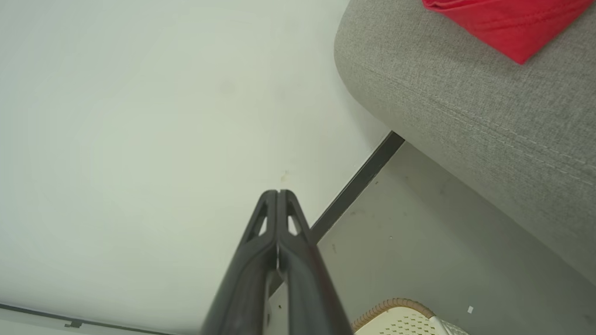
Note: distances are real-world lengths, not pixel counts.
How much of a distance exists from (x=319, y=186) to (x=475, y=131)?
520 mm

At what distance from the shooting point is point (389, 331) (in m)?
0.43

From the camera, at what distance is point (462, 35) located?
8.72 inches

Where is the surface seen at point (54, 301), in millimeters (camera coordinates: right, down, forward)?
(-668, 365, 712)

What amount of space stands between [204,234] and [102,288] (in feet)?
1.10

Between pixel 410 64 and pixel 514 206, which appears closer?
pixel 514 206

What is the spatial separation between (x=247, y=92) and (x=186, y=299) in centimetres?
64.7

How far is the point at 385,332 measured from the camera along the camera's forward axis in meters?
0.43

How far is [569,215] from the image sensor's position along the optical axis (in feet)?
0.53

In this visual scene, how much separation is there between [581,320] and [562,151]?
0.35m

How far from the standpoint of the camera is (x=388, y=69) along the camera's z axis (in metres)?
0.31

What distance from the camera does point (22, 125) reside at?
1.615ft

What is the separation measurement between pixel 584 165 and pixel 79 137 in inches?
27.06

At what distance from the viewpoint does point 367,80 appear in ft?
1.19

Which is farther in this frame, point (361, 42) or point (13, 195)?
point (13, 195)

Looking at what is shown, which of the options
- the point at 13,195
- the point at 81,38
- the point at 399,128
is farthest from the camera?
the point at 13,195

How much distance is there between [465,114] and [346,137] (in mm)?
451

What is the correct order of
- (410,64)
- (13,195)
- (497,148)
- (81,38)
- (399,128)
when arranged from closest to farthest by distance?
(497,148) < (410,64) < (399,128) < (81,38) < (13,195)

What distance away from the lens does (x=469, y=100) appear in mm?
210

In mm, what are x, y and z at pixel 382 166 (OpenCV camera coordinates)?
(213, -3, 728)

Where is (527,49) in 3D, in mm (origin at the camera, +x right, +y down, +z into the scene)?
(129, -67, 164)

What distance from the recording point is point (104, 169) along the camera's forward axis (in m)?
0.57

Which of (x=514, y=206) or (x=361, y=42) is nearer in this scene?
(x=514, y=206)
